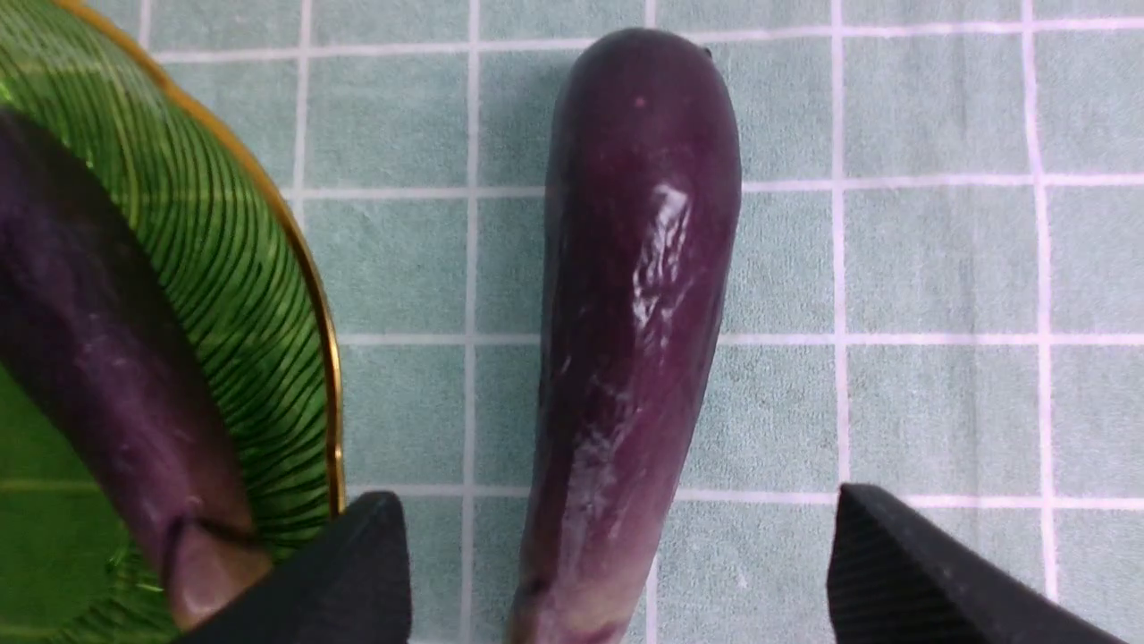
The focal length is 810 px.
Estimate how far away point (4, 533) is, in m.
0.218
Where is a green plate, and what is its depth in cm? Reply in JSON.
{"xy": [189, 184], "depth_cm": 18.5}
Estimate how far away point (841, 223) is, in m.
0.203
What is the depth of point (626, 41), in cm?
17.6
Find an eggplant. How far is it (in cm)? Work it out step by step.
Position in the image: (645, 168)
Edge pixels: (542, 333), (714, 348)
Apparent size = √((714 - 542)² + (348 - 333)²) = 173 px
Real size ≈ 3.8 cm
Depth = focal length × real size / apparent size = 810 × 3.8 / 173 = 17.8 cm
